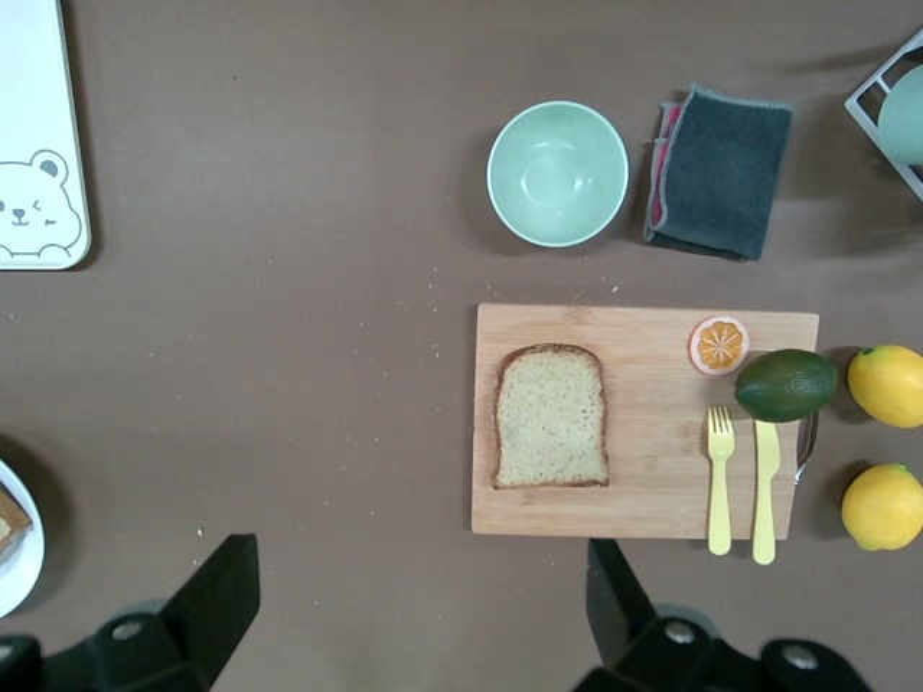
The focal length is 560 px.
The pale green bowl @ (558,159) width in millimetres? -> 118 millimeters
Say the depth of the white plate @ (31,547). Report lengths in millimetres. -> 568 millimeters
